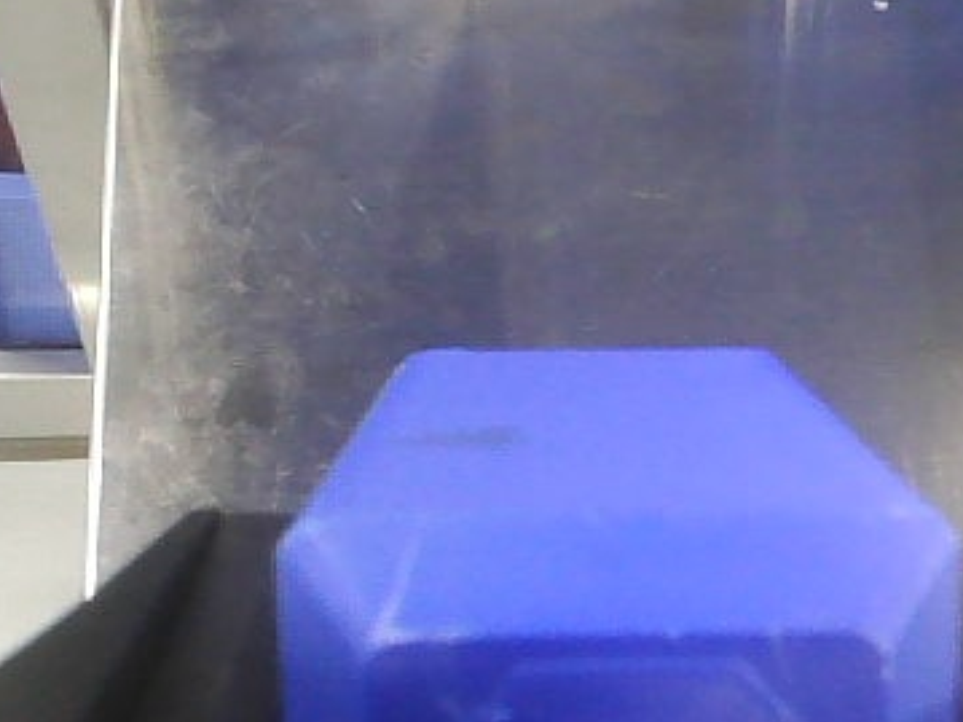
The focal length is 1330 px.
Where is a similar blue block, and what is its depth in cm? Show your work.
Position in the image: (623, 615)
Edge pixels: (285, 696), (956, 696)
Size in the image = 956 − 285 = 671 px
Physical size ≈ 4.2 cm
Distance from the camera = focal length × physical size ÷ size in the image = 1330 × 4.2 ÷ 671 = 8.3 cm
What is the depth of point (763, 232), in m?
0.40
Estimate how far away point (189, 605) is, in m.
0.10
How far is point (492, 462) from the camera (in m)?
0.10
